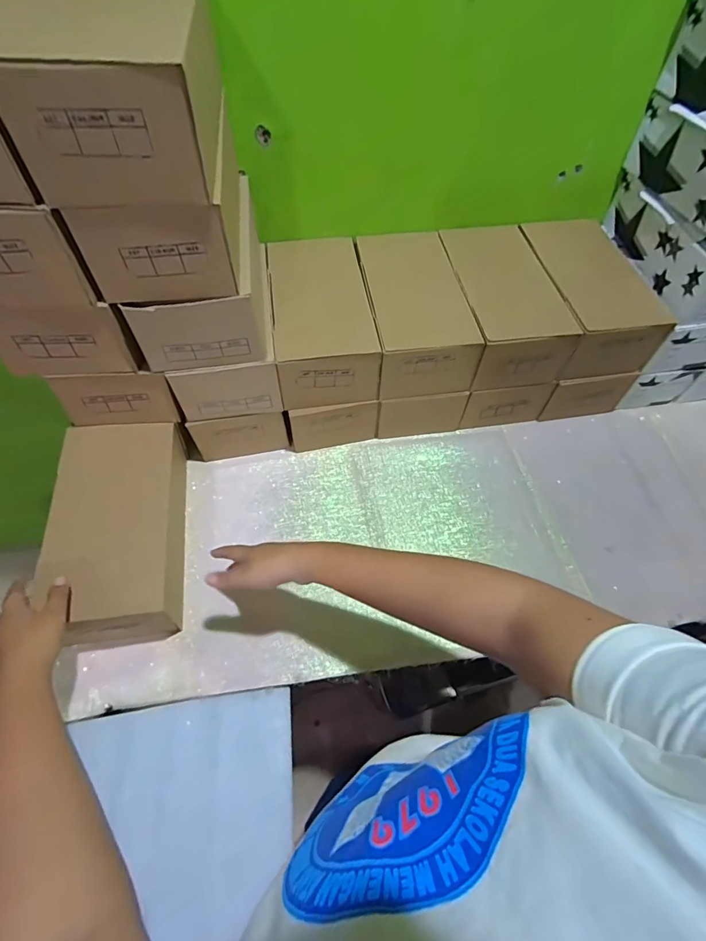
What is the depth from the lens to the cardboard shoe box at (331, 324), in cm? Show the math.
Edge pixels: (315, 240), (334, 405)
True size parallel to the image plane: about 25.6 cm
Size in the image = sqrt((334 - 315)^2 + (405 - 240)^2) = 166 px
Focal length: about 430 px
Distance = focal length * true size / size in the image = 430 * 25.6 / 166 = 66.3 cm
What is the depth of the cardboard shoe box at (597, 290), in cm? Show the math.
Edge pixels: (582, 220), (625, 374)
True size parallel to the image plane: about 25.8 cm
Size in the image = sqrt((625 - 582)^2 + (374 - 220)^2) = 160 px
Distance = focal length * true size / size in the image = 430 * 25.8 / 160 = 69.3 cm
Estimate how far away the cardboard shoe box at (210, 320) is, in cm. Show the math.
Edge pixels: (241, 175), (241, 364)
True size parallel to the image plane: about 25.0 cm
Size in the image = 364 - 175 = 189 px
Distance = focal length * true size / size in the image = 430 * 25.0 / 189 = 56.9 cm
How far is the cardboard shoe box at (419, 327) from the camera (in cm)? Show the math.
Edge pixels: (409, 233), (434, 396)
True size parallel to the image plane: about 26.1 cm
Size in the image = sqrt((434 - 409)^2 + (396 - 233)^2) = 165 px
Distance = focal length * true size / size in the image = 430 * 26.1 / 165 = 68.0 cm
